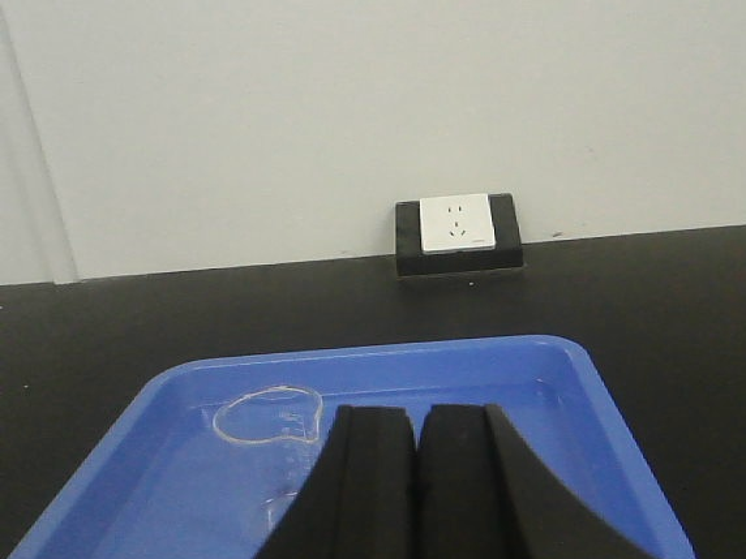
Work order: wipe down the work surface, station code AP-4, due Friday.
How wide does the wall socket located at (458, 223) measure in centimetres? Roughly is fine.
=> 9 cm
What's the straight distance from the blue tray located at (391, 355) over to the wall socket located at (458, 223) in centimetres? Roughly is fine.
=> 31 cm
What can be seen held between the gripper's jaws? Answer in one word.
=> Nothing
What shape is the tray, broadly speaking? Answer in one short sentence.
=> It is rectangular with rounded corners.
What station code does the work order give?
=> Station code AP-4
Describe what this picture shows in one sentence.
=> A dark gripper points toward a blue tray with a thin, pale looped item in it, on a black surface with a power socket by a white wall.
